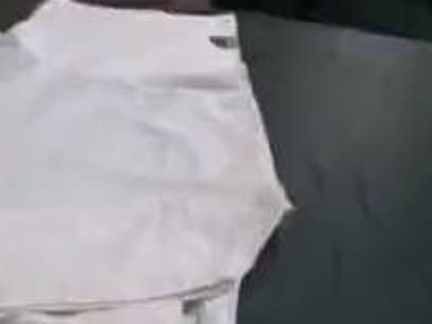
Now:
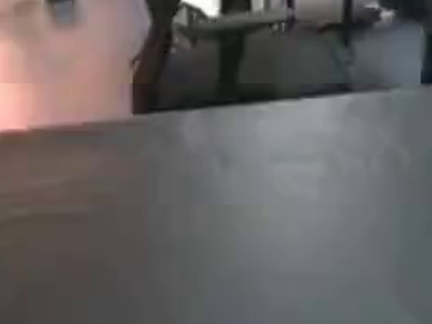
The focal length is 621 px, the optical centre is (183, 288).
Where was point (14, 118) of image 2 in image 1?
out of view
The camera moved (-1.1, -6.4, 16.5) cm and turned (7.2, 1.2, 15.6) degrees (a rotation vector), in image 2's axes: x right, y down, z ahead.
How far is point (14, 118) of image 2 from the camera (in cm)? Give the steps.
Same point in image 1: out of view, so can't triangulate
Depth by eye ≈ 291.5 cm
